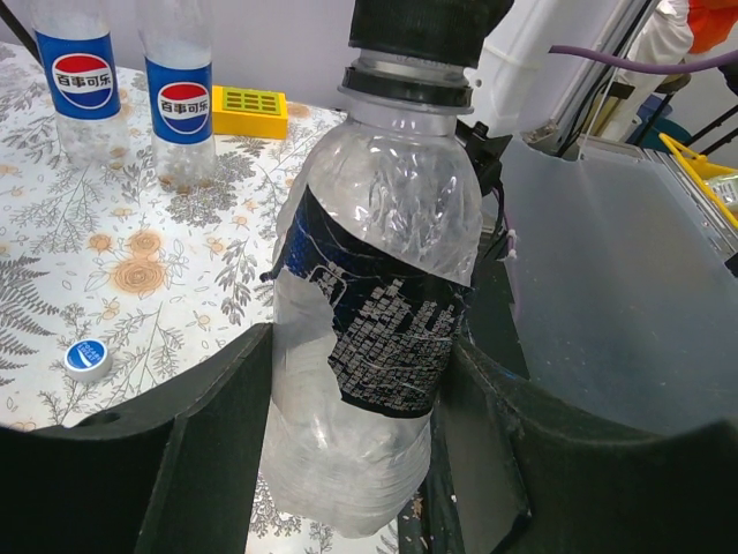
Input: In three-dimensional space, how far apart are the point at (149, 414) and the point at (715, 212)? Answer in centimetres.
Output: approximately 92.6 cm
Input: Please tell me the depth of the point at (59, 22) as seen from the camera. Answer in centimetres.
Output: approximately 37.3 cm
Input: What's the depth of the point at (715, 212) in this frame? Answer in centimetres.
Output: approximately 74.3 cm
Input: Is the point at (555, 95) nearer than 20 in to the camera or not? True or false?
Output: false
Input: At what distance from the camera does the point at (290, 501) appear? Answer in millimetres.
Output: approximately 145 mm
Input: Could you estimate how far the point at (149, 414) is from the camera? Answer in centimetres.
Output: approximately 7.6 cm
